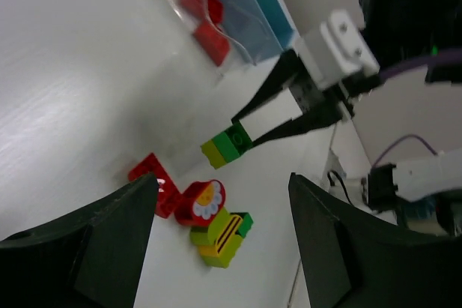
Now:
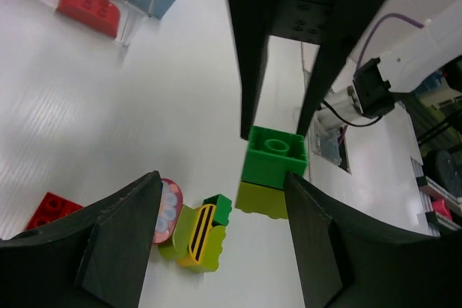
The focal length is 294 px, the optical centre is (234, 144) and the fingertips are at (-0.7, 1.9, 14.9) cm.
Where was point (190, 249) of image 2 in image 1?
[216, 242]
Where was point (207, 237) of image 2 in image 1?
[229, 239]
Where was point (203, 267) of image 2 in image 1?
[219, 260]
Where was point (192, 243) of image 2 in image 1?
[219, 238]
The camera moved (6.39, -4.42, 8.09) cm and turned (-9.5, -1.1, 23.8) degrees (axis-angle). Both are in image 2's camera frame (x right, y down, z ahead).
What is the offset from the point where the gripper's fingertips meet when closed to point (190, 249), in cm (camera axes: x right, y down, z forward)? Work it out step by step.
Same point in image 1: (216, 242)
Lens distortion: small
Corrected for the turn = (216, 242) rotated by (9.5, 1.1, -23.8) degrees = (252, 189)
Shift in x = 252 − 190 = 62 px
Pixels from centre = 252 − 234 = 18 px
Depth = (focal length × move right − pixels from centre × move ahead) / shift = (294 × 6.39 − 18 × 8.09) / 62 = (1878.66 − 145.62) / 62 = 1733.04 / 62 = 28.0 cm
Right of the camera = (x − centre x) × depth / focal length = (190 − 234) × 28.0 / 294 = -4.2 cm
Down from the camera = (y − centre y) × depth / focal length = (249 − 144) × 28.0 / 294 = 10.0 cm
From the fingertips = (right, down, depth) − fingertips = (-4.2, 10.0, 28.0) − (-0.7, 1.9, 14.9) = (-3.5, 8.1, 13.1) cm
Between the fingers? no
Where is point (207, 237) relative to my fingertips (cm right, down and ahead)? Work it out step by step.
Same point in image 1: (229, 239)
Lens distortion: small
Corrected for the turn = (229, 239) rotated by (9.5, 1.1, -23.8) degrees = (262, 182)
Shift in x = 262 − 207 = 55 px
Pixels from centre = 262 − 234 = 28 px
Depth = (focal length × move right − pixels from centre × move ahead) / shift = (294 × 6.39 − 28 × 8.09) / 55 = (1878.66 − 226.52) / 55 = 1652.14 / 55 = 30.0 cm
Right of the camera = (x − centre x) × depth / focal length = (207 − 234) × 30.0 / 294 = -2.8 cm
Down from the camera = (y − centre y) × depth / focal length = (237 − 144) × 30.0 / 294 = 9.5 cm
From the fingertips = (right, down, depth) − fingertips = (-2.8, 9.5, 30.0) − (-0.7, 1.9, 14.9) = (-2.1, 7.6, 15.1) cm
Between the fingers? no
